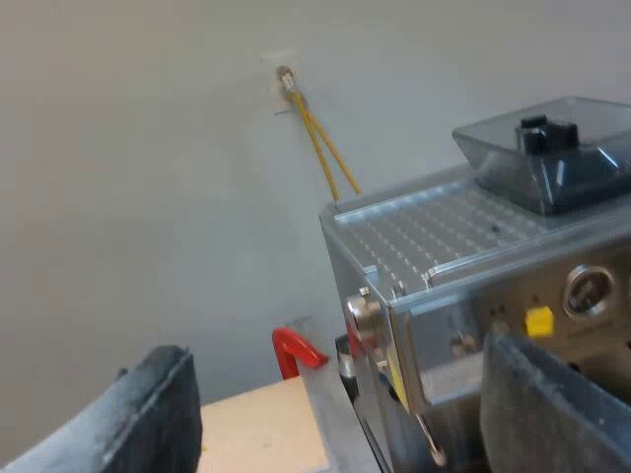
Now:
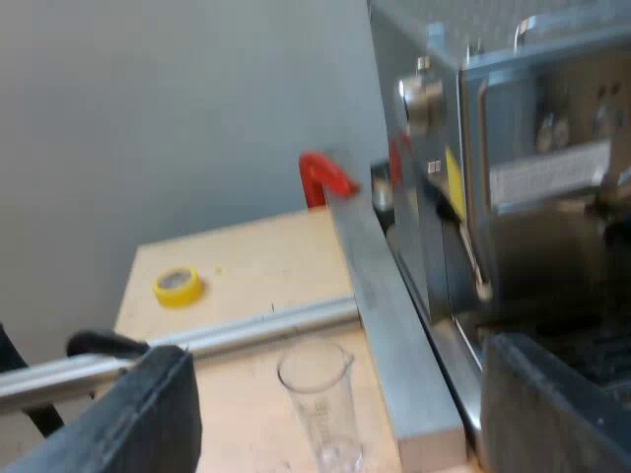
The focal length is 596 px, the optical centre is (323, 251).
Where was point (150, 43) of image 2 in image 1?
[139, 248]
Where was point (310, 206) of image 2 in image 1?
[284, 377]
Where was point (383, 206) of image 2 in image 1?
[349, 377]
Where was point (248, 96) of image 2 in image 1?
[225, 283]
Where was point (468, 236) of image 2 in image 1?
[418, 414]
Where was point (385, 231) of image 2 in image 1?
[353, 401]
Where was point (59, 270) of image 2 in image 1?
hidden
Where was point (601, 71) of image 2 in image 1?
[490, 300]
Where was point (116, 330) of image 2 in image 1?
out of view
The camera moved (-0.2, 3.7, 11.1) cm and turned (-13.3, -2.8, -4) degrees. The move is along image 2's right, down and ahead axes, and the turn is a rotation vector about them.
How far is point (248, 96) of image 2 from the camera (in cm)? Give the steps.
Match in image 1: (225, 283)
Lens distortion: small
Corrected for the turn = (225, 283) rotated by (13.3, 2.8, 4) degrees = (256, 138)
Parallax in y = 138 − 96 = 42 px
Pixels from centre = 138 − 251 = -113 px
Depth = (focal length × move down − pixels from centre × move ahead) ÷ parallax = (596 × 3.7 − (-113) × 11.1) ÷ 42 = (2205.2 − (-1254.3)) ÷ 42 = 3459.5 ÷ 42 = 82.4 cm
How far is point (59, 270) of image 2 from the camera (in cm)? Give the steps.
Match in image 1: hidden, so can't triangulate
Depth by eye ≈ 93.1 cm
